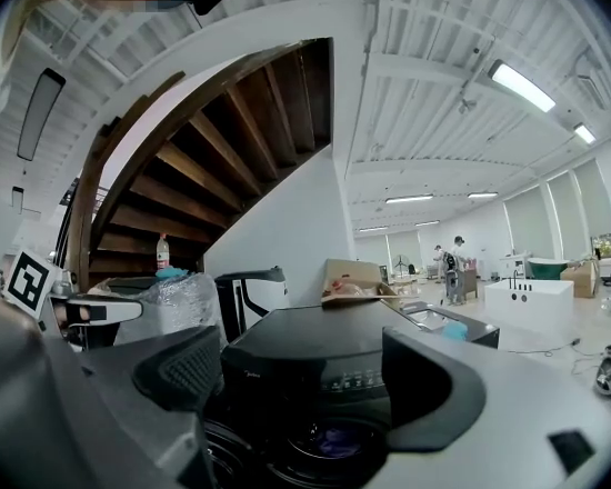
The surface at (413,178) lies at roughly 2.90 meters from the camera.
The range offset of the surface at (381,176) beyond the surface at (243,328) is 1.64 meters.
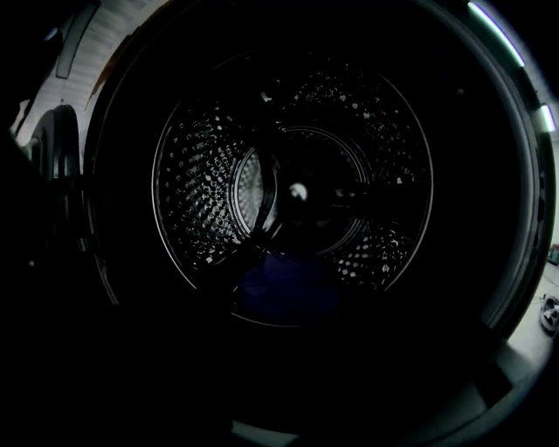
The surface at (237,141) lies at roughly 0.44 meters from the camera.
